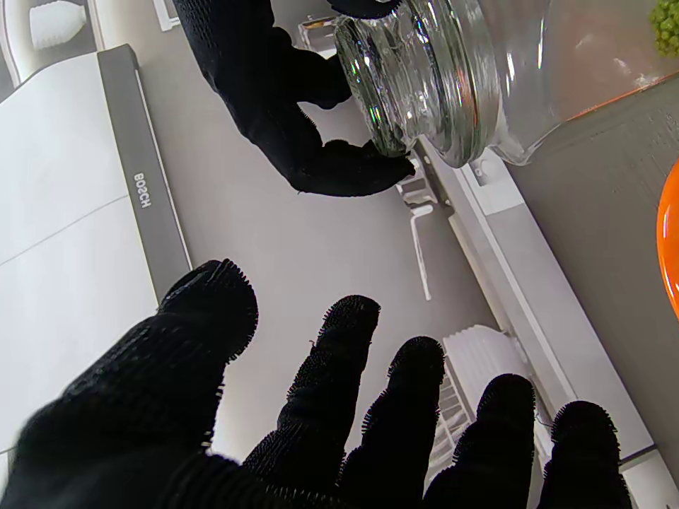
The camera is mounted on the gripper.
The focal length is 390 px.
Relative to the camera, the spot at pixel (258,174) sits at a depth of 53.8 cm.
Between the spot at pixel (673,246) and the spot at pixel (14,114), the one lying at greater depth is the spot at pixel (14,114).
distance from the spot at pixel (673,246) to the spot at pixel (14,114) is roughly 79.1 cm
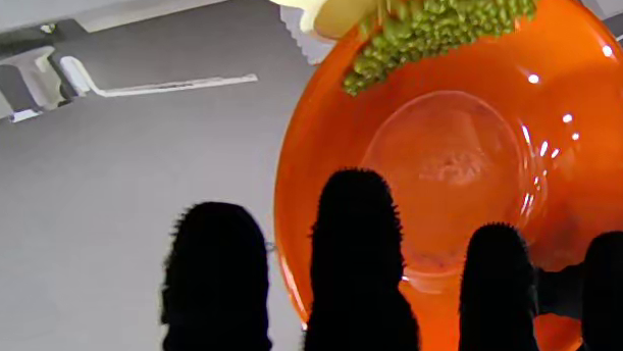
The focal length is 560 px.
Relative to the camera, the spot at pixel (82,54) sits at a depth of 46.2 cm.
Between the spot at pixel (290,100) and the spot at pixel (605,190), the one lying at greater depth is the spot at pixel (290,100).
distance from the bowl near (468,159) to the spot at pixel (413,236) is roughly 4.3 cm
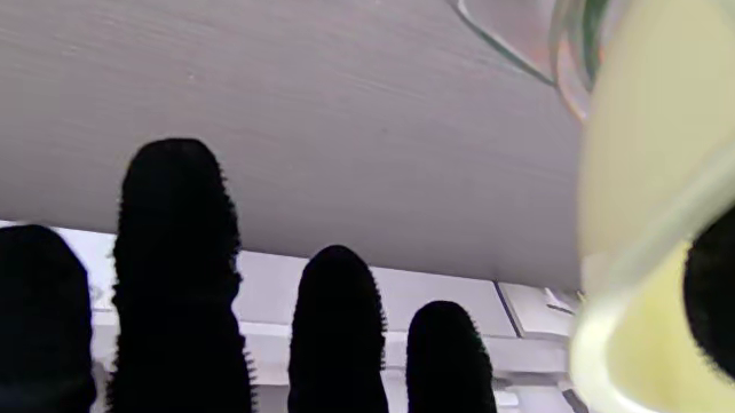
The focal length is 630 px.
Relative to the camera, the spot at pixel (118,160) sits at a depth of 32.6 cm.
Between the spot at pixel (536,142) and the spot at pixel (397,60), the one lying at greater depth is the spot at pixel (536,142).
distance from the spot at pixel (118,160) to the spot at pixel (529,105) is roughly 22.2 cm
